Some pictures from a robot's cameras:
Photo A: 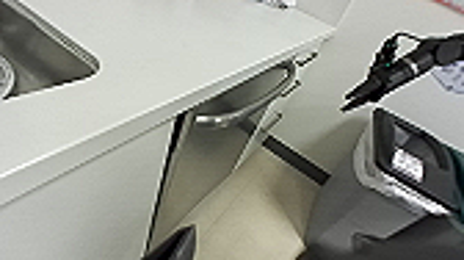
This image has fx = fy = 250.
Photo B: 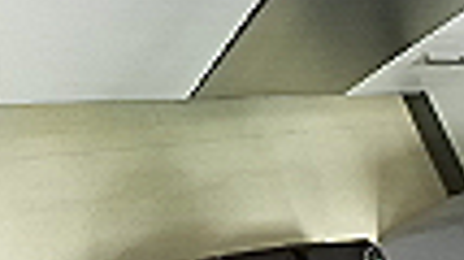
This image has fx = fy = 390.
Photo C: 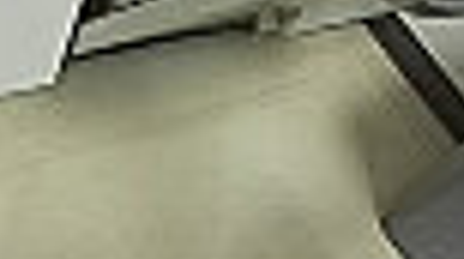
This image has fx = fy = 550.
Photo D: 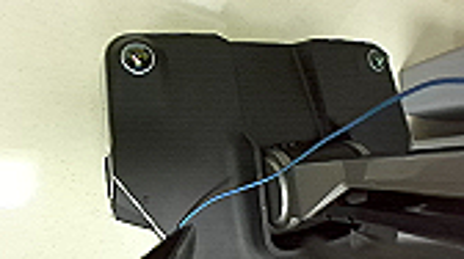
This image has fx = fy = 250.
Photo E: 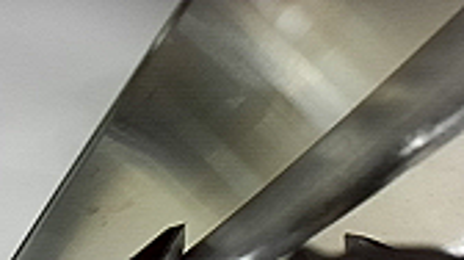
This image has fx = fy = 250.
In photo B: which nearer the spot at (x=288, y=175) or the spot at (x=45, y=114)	The spot at (x=45, y=114)
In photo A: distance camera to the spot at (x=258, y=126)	1152 mm
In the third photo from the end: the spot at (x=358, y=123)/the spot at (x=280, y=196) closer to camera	The spot at (x=280, y=196)
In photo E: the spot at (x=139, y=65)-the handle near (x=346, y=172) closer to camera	The handle near (x=346, y=172)
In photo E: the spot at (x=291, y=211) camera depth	88 mm
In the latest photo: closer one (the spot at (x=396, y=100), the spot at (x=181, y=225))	The spot at (x=396, y=100)
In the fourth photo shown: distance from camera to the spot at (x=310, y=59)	551 mm
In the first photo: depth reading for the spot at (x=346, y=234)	1084 mm
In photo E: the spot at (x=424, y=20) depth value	112 mm
